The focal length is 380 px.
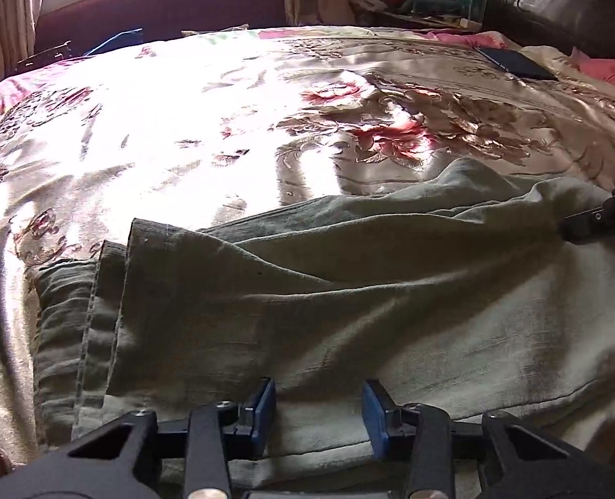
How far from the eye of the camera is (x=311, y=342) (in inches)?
6.45

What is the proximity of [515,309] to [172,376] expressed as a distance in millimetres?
174

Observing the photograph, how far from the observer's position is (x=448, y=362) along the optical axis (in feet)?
0.537

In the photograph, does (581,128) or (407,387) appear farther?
(581,128)

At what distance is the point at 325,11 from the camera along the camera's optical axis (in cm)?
182.0

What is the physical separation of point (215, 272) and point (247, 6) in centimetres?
214.3

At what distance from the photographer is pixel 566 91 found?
691 mm

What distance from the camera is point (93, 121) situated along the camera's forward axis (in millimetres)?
437

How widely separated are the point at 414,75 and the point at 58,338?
66.6cm

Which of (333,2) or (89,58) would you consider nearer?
(89,58)

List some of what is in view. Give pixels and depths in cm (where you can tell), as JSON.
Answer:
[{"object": "shiny floral bedspread", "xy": [212, 115], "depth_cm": 43.5}, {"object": "dark headboard", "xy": [607, 4]}, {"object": "dark phone", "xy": [516, 63], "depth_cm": 84.8}]

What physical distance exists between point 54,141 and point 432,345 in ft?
1.631

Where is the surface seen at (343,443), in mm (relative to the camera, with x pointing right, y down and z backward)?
(14, 77, -135)

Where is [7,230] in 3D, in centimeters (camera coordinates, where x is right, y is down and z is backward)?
(-26.2, -2.8, -25.3)

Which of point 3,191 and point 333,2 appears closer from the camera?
point 3,191

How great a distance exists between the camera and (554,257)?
204mm

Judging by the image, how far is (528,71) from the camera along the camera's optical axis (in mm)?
802

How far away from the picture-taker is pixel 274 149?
0.354 m
